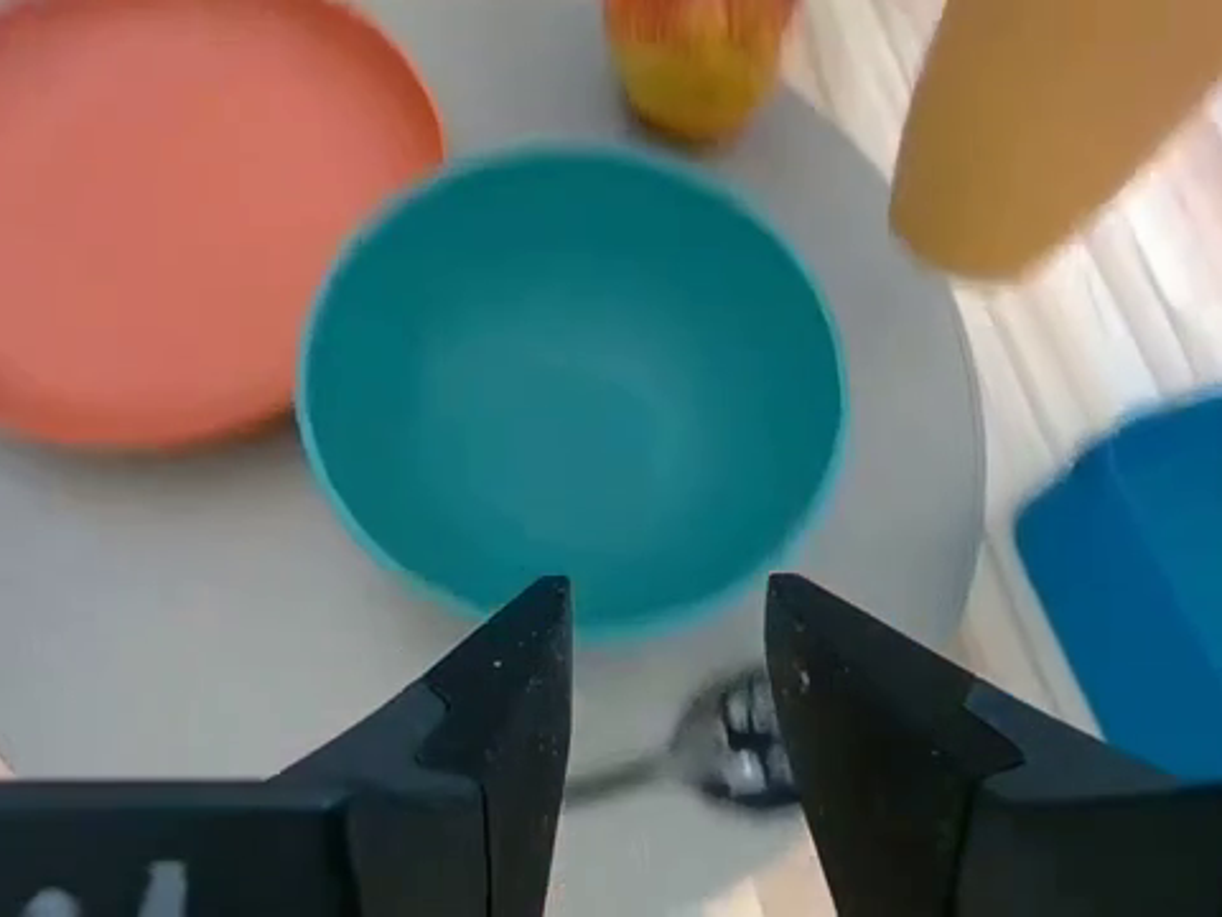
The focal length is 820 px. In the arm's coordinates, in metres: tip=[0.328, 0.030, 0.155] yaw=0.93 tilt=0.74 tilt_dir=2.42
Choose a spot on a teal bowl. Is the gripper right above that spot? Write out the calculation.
Teal bowl: at (566, 383)
Going straight down, the gripper lands at: (599, 711)
Gap right in the picture ≈ -0.013 m
Gap up in the picture ≈ 0.106 m
Picture right, in the arm's axes = (cos(yaw), sin(yaw)) = (cos(0.93), sin(0.93)) = (0.598, 0.802)
Picture up, in the arm's axes = (-sin(yaw), cos(yaw)) = (-0.802, 0.598)
Move = gap right × picture right + gap up × picture up = -0.013 × (0.598, 0.802) + 0.106 × (-0.802, 0.598) = (-0.093, 0.053) m
Goal = tip + move = (0.328, 0.030) + (-0.093, 0.053) = (0.235, 0.083) m
Length of the move = √((-0.093)² + 0.053²) = 0.107 m
Lined up (within 0.02 m)? 0.107 ≥ 0.02, so no
